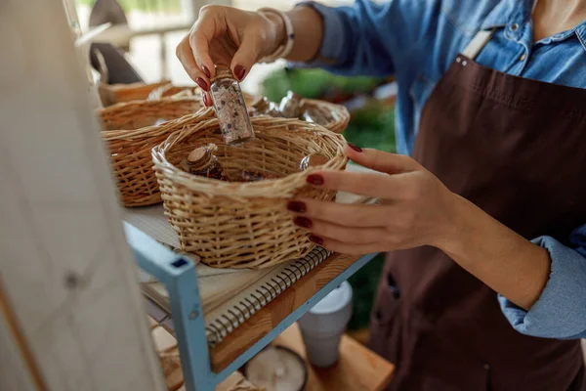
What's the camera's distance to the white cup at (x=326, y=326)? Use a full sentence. From the viewpoint of this photo, the white cup at (x=326, y=326) is 0.873 metres away.
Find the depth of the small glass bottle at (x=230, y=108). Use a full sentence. The z-distance from the camera to the small glass bottle at (x=230, y=108) is 0.564 metres.
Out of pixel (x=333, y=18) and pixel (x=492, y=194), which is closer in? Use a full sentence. For pixel (x=333, y=18) versus pixel (x=492, y=194), closer to the camera is pixel (x=492, y=194).
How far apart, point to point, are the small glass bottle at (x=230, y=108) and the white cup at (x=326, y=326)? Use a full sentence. The straight-line distance between the small glass bottle at (x=230, y=108) and the white cup at (x=326, y=326) is 0.425 metres.
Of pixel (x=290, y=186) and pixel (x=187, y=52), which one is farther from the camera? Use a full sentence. Of the pair pixel (x=187, y=52) and pixel (x=290, y=186), the one farther out is pixel (x=187, y=52).
